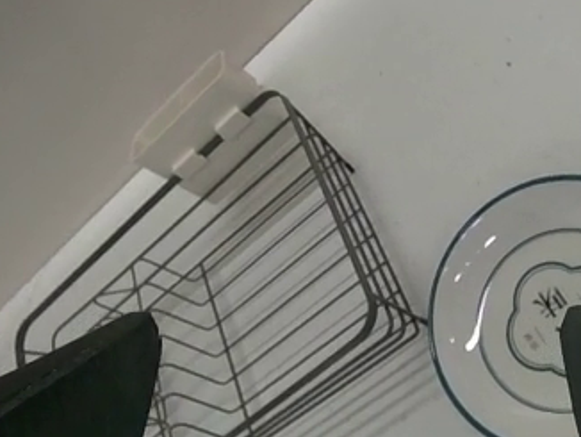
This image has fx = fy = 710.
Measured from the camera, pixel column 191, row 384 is 734 mm away.
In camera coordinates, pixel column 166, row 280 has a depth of 808 mm.
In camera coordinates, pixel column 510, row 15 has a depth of 607 mm.
